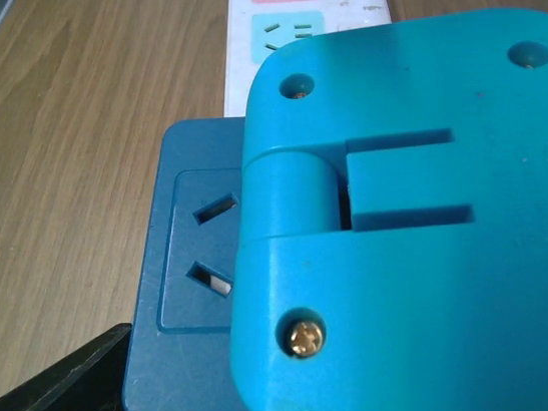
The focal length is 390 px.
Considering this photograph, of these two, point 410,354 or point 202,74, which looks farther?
point 202,74

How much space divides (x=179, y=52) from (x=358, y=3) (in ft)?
0.331

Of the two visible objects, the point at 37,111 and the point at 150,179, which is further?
the point at 37,111

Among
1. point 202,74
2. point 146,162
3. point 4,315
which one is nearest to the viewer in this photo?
point 4,315

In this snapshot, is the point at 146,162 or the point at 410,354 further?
the point at 146,162

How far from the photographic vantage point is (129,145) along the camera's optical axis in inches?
7.65

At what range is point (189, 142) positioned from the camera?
8.2 centimetres

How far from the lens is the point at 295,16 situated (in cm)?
18.3

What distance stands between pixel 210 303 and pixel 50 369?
3.4cm

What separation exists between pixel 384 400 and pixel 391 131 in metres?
0.035

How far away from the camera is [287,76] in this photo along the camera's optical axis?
0.066m

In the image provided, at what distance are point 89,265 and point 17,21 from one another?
6.95 inches

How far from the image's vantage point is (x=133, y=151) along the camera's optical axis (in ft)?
0.632

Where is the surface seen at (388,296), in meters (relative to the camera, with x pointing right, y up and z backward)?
(0.014, -0.011, -0.046)

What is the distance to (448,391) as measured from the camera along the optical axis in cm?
4.0

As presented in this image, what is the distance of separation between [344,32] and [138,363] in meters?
0.066

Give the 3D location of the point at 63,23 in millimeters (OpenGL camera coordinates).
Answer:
(-127, 110, -240)

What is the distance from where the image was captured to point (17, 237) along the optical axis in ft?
0.574

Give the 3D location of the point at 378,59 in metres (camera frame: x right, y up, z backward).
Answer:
(0.017, 0.024, -0.063)

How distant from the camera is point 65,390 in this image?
6.7 cm

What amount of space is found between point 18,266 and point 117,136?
7.3 centimetres

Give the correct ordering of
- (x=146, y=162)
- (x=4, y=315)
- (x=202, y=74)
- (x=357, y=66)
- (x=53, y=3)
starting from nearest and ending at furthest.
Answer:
(x=357, y=66) → (x=4, y=315) → (x=146, y=162) → (x=202, y=74) → (x=53, y=3)

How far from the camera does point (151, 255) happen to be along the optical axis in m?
0.073
